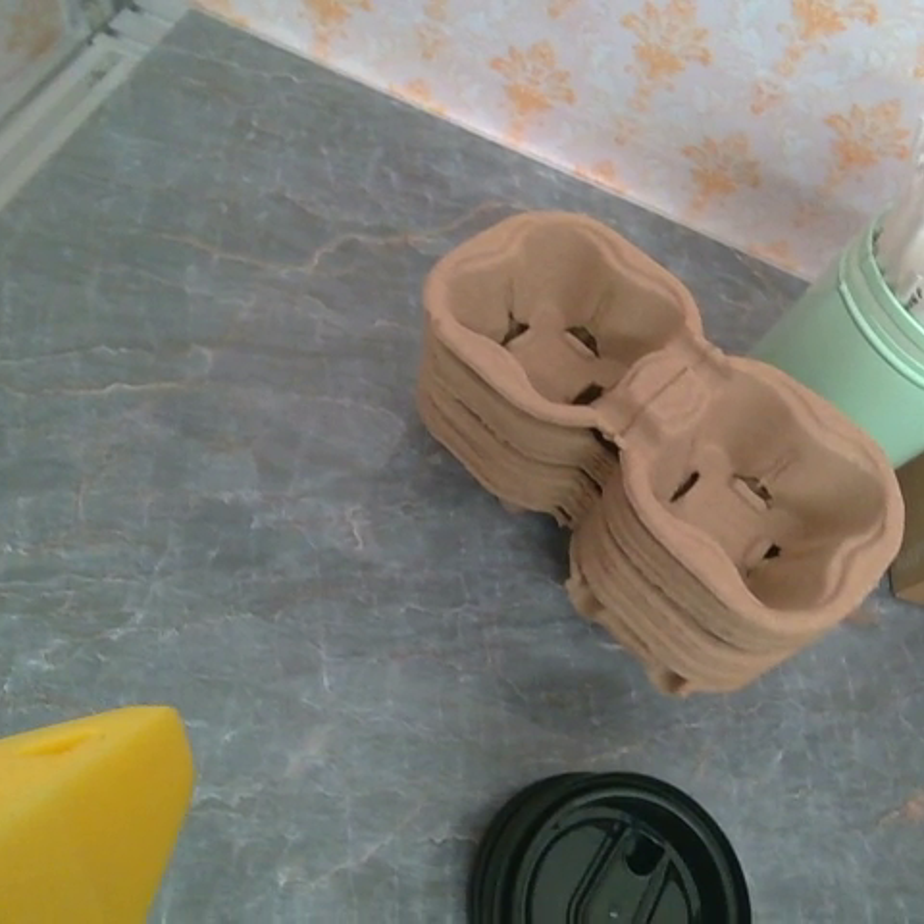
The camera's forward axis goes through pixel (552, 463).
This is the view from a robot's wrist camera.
Could you estimate the x, y, z coordinates of the lid relative to the camera? I'd like them in millimeters, and the axes are x forward, y right, z down.
Answer:
(275, 12, 140)
With x forward, y right, z down as the camera axes, give the position of the brown pulp cup carrier relative to the gripper's fingertips in millimeters.
Answer:
(237, 79, -12)
